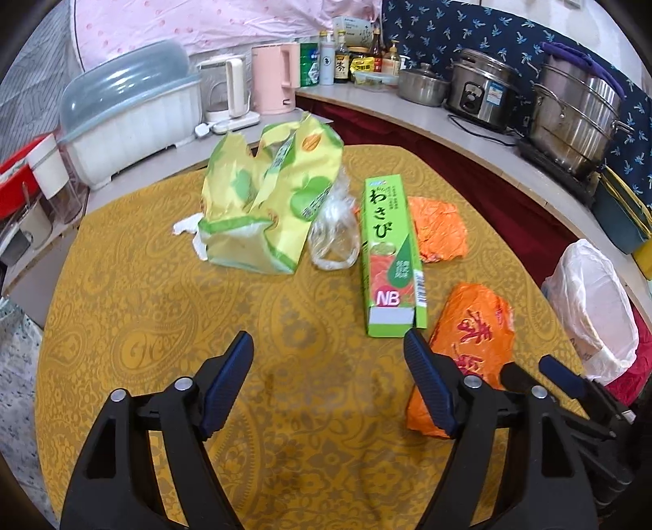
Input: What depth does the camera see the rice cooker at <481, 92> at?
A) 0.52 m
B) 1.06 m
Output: A
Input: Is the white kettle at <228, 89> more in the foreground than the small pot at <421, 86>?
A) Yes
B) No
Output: A
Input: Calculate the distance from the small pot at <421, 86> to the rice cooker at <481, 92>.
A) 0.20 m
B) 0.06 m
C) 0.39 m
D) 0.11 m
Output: A
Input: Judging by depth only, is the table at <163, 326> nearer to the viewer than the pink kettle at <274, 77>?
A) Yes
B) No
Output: A
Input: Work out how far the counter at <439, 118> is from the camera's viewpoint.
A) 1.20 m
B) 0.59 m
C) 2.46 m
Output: B
